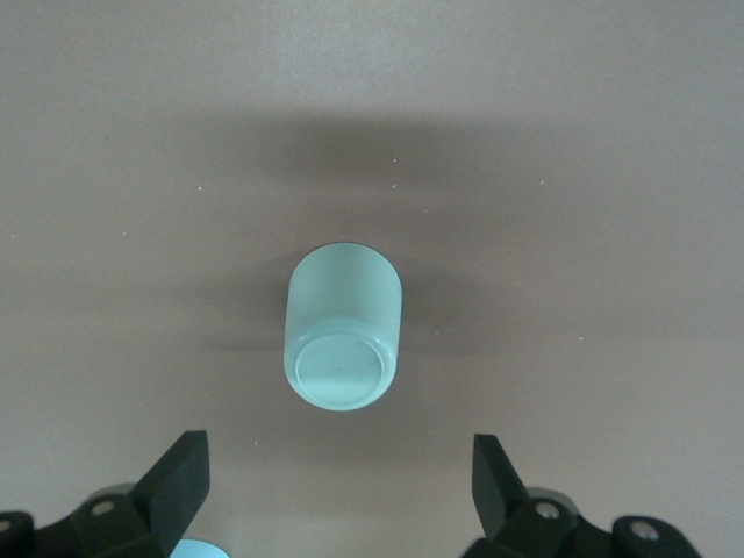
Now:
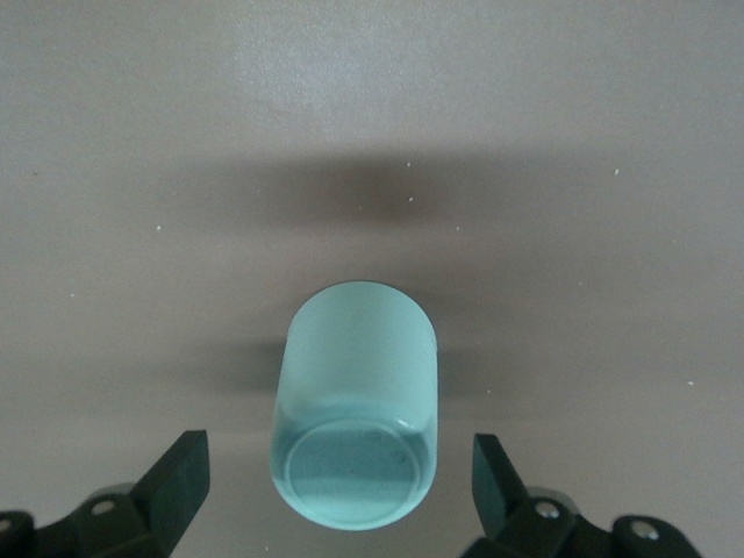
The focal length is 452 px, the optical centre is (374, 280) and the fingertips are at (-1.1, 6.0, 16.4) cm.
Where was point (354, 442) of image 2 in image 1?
[343, 348]
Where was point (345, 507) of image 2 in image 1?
[334, 392]
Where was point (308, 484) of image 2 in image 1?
[309, 375]
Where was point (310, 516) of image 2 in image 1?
[309, 399]
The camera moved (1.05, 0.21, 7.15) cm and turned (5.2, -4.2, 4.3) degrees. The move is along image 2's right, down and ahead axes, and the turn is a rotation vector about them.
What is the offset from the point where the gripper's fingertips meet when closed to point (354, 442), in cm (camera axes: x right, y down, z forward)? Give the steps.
In image 1: (343, 348)
Lens distortion: small
Without the rotation = (343, 348) rotated by (-5.2, 4.2, -4.3) degrees = (383, 391)
Disparity in y = 391 - 442 = -51 px
Pixels from centre = 391 - 280 = 111 px
Depth = (focal length · move down - pixels from centre · move ahead) / disparity = (452 · 0.21 - 111 · 7.15) / (-51) = (94.92 - 793.65) / (-51) = -698.73 / (-51) = 13.7 cm
Right of the camera = (x - centre x) · depth / focal length = (354 - 374) · 13.7 / 452 = -0.6 cm
Down from the camera = (y - centre y) · depth / focal length = (442 - 280) · 13.7 / 452 = 4.9 cm
From the fingertips = (right, down, depth) - fingertips = (-0.6, 4.9, 13.7) - (-1.1, 6.0, 16.4) = (0.5, -1.1, -2.7) cm
Between the fingers? maybe
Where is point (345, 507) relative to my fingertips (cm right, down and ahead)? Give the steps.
In image 1: (334, 392)
Lens distortion: small
Without the rotation = (334, 392) rotated by (-5.2, 4.2, -4.3) degrees = (377, 438)
Disparity in y = 438 - 507 = -69 px
Pixels from centre = 438 - 280 = 158 px
Depth = (focal length · move down - pixels from centre · move ahead) / disparity = (452 · 0.21 - 158 · 7.15) / (-69) = (94.92 - 1129.7) / (-69) = -1034.78 / (-69) = 15.0 cm
Right of the camera = (x - centre x) · depth / focal length = (345 - 374) · 15.0 / 452 = -1.0 cm
Down from the camera = (y - centre y) · depth / focal length = (507 - 280) · 15.0 / 452 = 7.5 cm
From the fingertips = (right, down, depth) - fingertips = (-1.0, 7.5, 15.0) - (-1.1, 6.0, 16.4) = (0.1, 1.5, -1.4) cm
Between the fingers? maybe
